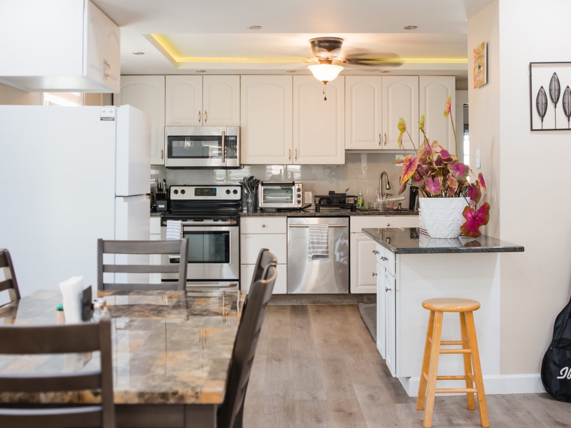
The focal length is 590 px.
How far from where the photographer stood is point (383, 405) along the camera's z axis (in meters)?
3.12

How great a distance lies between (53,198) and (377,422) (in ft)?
6.72

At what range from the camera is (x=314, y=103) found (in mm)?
5912

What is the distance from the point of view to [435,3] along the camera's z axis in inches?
131

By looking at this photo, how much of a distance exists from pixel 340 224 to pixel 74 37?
3147 mm

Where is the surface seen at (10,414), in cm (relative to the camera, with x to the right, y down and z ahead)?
(-54, 39, 121)

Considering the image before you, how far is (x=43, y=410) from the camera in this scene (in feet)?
4.33

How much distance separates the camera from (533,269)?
3.27 meters

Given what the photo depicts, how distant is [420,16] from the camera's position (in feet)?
11.9

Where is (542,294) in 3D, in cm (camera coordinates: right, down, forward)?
(144, 45, 328)

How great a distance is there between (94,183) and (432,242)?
1.86 meters

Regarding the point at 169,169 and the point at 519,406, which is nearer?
the point at 519,406

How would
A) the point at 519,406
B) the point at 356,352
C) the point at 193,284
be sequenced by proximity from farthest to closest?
the point at 193,284, the point at 356,352, the point at 519,406

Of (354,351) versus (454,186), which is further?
(354,351)

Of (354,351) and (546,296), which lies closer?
(546,296)

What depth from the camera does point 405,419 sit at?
116 inches

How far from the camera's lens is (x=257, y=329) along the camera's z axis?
5.20 ft

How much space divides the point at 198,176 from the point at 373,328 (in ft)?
8.75

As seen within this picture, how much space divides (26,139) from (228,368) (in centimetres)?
226

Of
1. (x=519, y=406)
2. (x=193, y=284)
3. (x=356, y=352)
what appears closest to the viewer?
(x=519, y=406)

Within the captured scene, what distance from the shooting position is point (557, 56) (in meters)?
3.21

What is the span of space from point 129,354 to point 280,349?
2.75 metres

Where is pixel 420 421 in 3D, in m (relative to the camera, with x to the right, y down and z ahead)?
(0.66, 1.02, 2.92)
